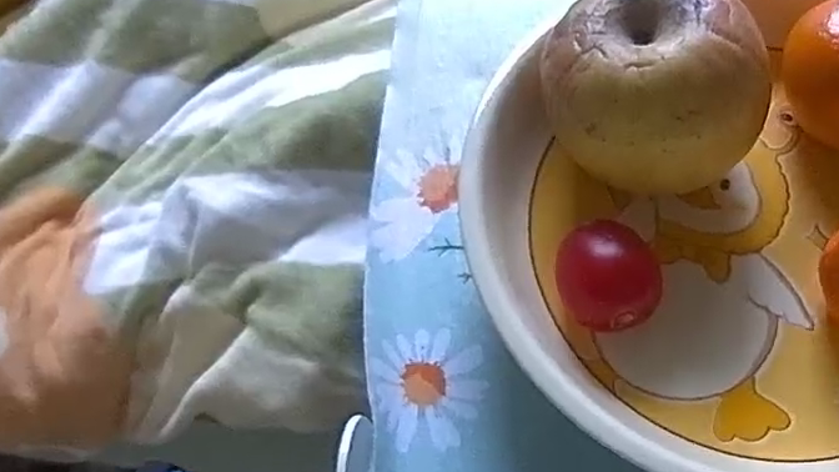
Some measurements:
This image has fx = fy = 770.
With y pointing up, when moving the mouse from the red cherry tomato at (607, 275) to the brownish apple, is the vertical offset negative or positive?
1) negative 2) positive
2
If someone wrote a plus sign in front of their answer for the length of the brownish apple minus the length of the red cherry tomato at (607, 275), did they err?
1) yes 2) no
2
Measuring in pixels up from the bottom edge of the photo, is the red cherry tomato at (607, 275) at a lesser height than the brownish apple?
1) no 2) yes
2
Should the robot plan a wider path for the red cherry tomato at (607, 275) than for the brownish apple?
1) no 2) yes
1
